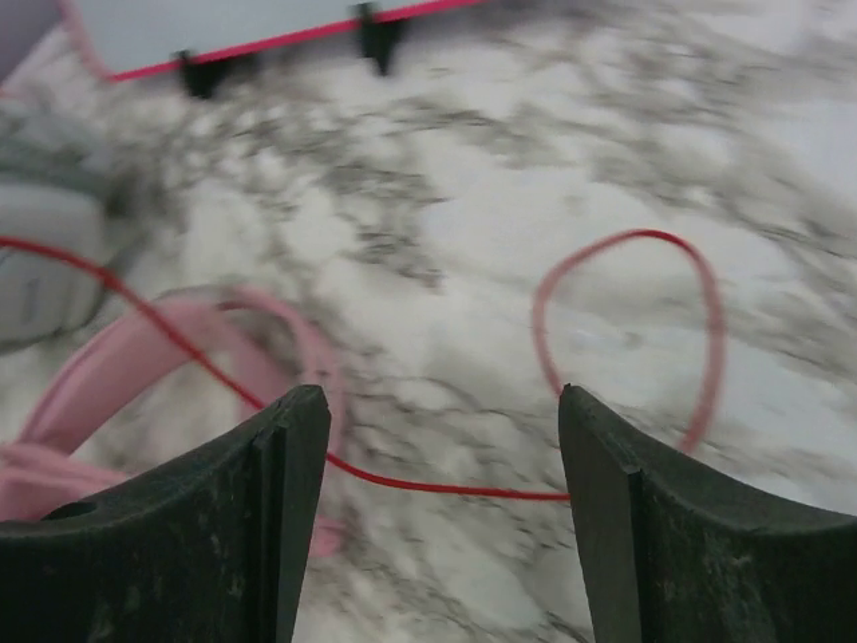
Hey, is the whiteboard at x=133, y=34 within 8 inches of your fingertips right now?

no

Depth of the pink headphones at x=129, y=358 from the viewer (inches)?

12.8 inches

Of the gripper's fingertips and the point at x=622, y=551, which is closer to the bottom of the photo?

the point at x=622, y=551

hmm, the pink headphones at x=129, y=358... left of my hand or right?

left

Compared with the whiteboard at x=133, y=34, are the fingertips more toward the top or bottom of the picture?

bottom

